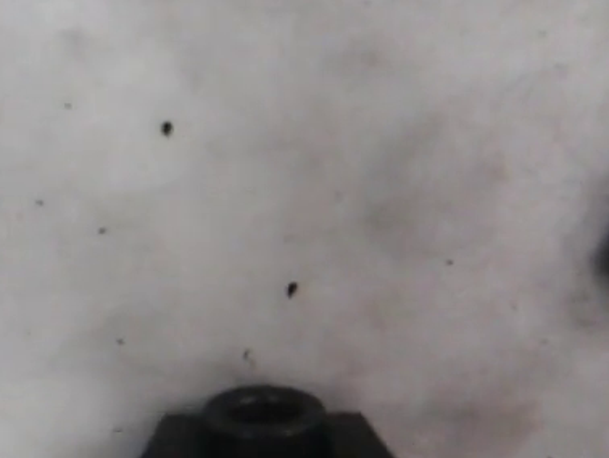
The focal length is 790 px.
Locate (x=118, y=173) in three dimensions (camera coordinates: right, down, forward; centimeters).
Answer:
(-2.6, -0.8, 11.0)

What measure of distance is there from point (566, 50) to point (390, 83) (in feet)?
0.087

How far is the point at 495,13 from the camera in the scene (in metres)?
0.116

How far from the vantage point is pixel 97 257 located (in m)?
0.111

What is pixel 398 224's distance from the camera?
11.9 cm

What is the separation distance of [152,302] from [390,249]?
3.6cm

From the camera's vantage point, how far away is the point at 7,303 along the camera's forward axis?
4.32 inches

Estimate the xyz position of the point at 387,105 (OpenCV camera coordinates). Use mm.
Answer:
(12, -18, 116)

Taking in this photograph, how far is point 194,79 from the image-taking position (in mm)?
110

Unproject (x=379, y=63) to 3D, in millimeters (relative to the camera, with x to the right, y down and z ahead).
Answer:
(11, -23, 114)

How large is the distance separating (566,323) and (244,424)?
0.055 m

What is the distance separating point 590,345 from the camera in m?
0.129

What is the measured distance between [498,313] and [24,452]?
0.244ft

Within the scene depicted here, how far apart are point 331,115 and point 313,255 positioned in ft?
0.067

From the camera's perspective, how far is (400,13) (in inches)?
4.47

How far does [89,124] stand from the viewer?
10.8cm

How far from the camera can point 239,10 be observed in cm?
10.9
